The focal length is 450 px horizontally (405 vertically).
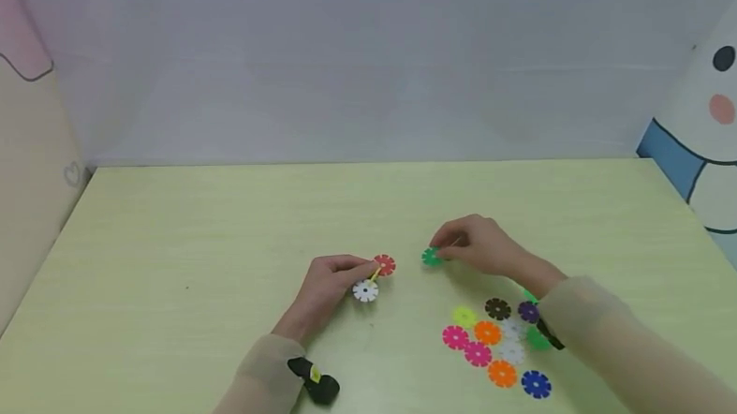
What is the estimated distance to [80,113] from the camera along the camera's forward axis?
69.2cm

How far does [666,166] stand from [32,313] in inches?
38.94

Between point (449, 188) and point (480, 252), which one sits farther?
point (449, 188)

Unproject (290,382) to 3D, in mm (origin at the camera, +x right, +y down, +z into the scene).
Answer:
(-84, 205, 496)

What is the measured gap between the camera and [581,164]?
0.803m

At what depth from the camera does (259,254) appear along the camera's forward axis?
2.196 ft

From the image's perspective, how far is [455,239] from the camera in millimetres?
613

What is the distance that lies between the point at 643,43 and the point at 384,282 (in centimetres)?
55.8

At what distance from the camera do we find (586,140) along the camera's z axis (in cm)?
78.7

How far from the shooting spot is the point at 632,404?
44.4 cm

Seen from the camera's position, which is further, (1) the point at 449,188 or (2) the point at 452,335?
(1) the point at 449,188

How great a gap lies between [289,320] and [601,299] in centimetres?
32.5

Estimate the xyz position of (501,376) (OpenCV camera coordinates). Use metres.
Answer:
(0.154, 0.217, 0.569)

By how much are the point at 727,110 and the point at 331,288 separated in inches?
24.00

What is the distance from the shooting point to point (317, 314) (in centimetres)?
54.6

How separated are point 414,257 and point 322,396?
234 mm

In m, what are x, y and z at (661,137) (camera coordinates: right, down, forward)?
(0.483, -0.130, 0.772)

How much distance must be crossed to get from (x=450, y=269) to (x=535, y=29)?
40.3 centimetres

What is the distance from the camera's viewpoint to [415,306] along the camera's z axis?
2.053ft

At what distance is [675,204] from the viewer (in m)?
0.742
